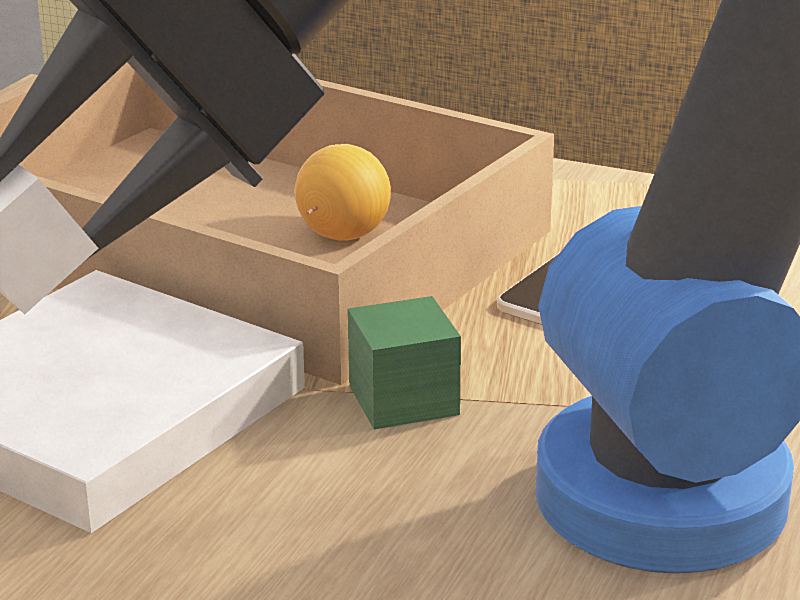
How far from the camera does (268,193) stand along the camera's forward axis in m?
1.265

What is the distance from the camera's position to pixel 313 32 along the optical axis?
0.738 meters

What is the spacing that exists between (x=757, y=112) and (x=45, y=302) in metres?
0.477

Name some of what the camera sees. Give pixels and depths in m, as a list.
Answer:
- box (126,393): 0.948 m

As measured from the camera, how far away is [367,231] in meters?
1.176

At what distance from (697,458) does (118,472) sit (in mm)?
302

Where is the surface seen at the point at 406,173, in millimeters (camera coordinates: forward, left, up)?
(1251, -5, 94)

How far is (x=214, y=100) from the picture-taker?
2.383 ft

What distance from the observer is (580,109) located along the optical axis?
1.581 meters

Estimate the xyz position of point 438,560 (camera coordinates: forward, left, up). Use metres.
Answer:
(0.863, -0.020, -0.134)

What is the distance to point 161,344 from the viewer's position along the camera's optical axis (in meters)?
0.998

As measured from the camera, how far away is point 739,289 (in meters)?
0.801

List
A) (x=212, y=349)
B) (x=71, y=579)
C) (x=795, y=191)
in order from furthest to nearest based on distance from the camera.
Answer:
(x=212, y=349)
(x=71, y=579)
(x=795, y=191)

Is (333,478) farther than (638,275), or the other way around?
(333,478)

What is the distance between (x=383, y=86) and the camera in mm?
1658

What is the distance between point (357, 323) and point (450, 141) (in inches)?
10.96

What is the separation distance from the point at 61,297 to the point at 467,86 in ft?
2.178

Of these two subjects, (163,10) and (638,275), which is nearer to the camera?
(163,10)
